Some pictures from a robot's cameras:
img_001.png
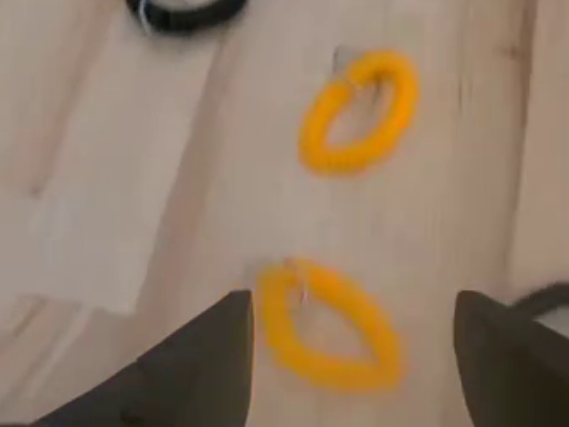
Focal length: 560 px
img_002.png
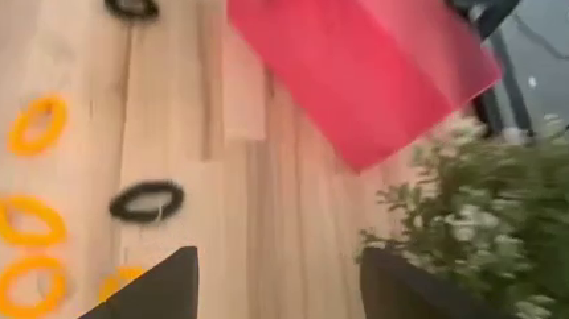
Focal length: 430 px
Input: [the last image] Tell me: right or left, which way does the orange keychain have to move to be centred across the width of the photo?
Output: Right
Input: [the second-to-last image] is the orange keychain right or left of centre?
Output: Right
